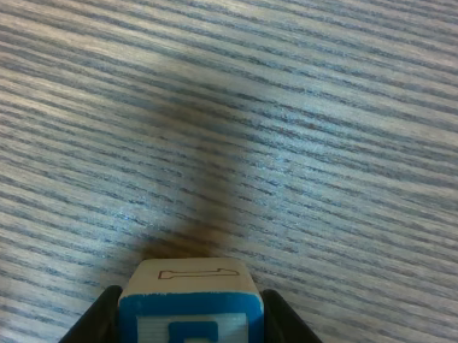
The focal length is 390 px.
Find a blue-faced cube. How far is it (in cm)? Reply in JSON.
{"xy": [191, 300], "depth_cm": 7.7}
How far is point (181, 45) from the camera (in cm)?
11.2
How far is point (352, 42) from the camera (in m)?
0.112
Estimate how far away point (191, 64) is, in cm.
11.2
